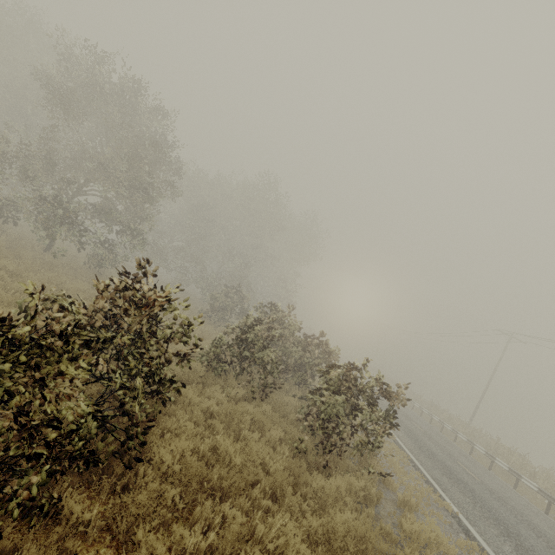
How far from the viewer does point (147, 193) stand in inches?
604

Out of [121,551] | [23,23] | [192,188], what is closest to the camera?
[121,551]

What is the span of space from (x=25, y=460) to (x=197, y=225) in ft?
88.2

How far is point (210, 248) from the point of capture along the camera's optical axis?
31.1 m

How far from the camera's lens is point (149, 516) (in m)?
3.64

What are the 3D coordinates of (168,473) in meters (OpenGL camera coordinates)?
(-1.68, -3.03, -4.29)

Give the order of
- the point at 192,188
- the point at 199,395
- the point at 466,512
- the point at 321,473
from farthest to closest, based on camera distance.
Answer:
the point at 192,188 → the point at 466,512 → the point at 199,395 → the point at 321,473

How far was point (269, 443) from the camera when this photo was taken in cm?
713

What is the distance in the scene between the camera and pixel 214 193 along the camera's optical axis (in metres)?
30.8

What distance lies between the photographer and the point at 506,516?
9.54m

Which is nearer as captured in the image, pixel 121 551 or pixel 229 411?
pixel 121 551

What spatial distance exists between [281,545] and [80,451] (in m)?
3.00

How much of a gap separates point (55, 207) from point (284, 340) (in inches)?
520

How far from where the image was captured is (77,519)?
332cm

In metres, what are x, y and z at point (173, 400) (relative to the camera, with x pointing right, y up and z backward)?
(-1.98, -2.33, -5.27)

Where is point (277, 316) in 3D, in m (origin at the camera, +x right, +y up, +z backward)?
(0.02, -1.92, -13.80)

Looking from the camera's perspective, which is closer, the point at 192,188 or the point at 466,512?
the point at 466,512

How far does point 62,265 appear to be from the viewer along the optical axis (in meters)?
15.3

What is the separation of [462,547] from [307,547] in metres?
4.80

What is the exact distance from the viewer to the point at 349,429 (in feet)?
22.2

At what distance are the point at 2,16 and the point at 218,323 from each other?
94.1 feet

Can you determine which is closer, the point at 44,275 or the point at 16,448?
the point at 16,448
